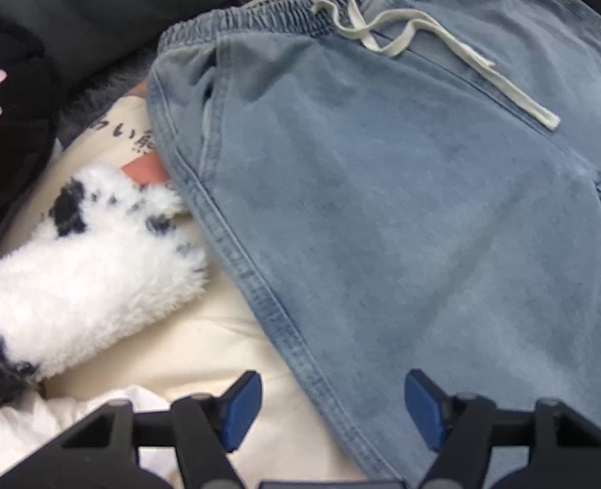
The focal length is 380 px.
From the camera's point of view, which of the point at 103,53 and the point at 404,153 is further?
the point at 103,53

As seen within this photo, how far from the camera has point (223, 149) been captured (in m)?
0.250

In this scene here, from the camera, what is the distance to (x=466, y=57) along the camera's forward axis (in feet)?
0.885

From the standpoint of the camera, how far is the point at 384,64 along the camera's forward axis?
28.3 centimetres

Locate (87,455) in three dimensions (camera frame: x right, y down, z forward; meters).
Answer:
(-0.046, 0.042, 0.061)

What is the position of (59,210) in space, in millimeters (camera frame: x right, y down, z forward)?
(-169, -29, 225)

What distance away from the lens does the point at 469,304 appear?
21.2cm

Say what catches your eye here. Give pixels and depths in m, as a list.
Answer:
- cream drawstring (458, 49): 0.272 m

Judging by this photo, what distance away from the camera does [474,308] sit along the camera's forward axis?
0.693 feet

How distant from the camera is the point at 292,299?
0.218 metres

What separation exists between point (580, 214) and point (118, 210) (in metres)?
0.307

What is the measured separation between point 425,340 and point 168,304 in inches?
6.00

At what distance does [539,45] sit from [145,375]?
16.72 inches

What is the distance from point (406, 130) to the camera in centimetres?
26.4

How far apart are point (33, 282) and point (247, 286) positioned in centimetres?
13.2

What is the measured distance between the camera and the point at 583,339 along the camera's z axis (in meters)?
0.195

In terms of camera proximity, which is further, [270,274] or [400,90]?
[400,90]
